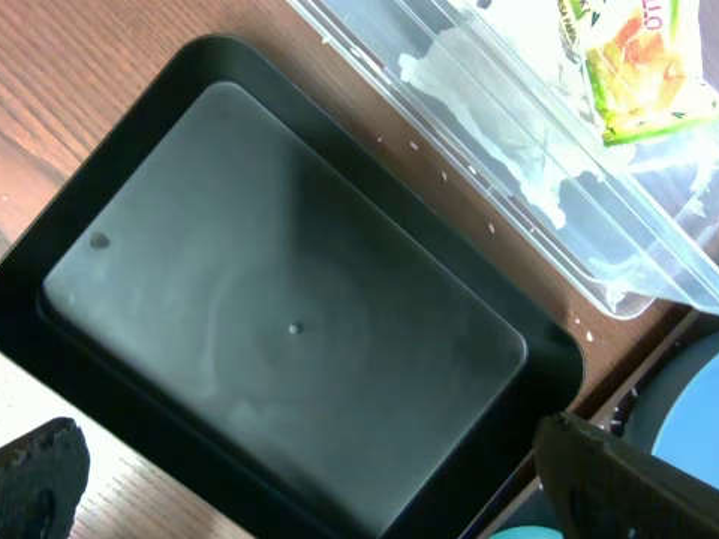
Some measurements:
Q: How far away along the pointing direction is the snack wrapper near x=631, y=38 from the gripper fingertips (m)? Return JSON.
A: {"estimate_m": 0.191}
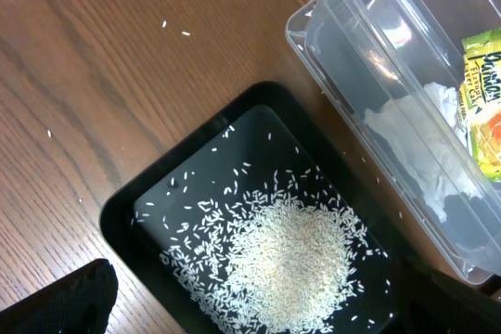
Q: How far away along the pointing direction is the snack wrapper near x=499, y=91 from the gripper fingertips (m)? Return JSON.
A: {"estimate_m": 0.187}
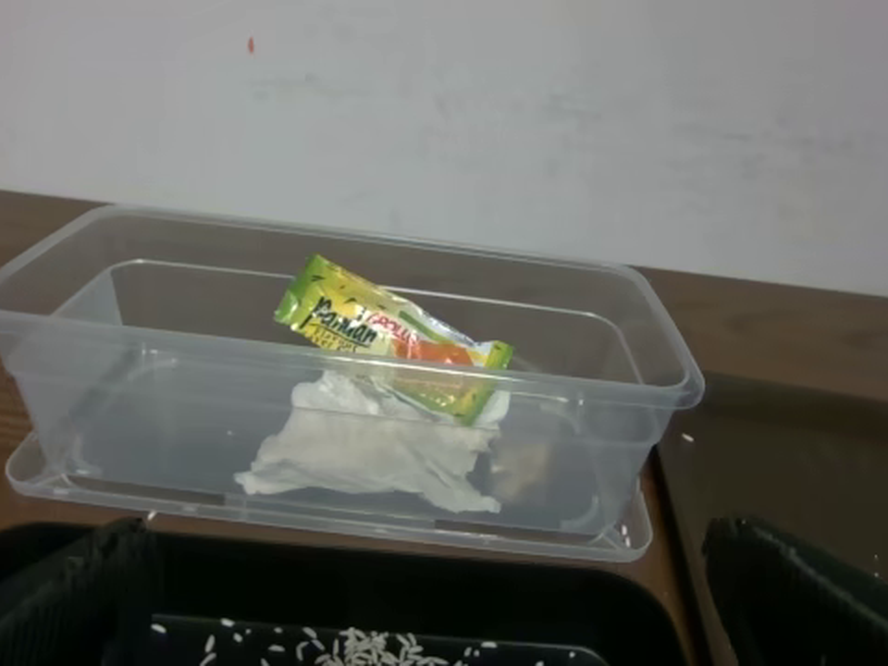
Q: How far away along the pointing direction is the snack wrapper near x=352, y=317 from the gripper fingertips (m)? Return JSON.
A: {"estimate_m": 0.246}
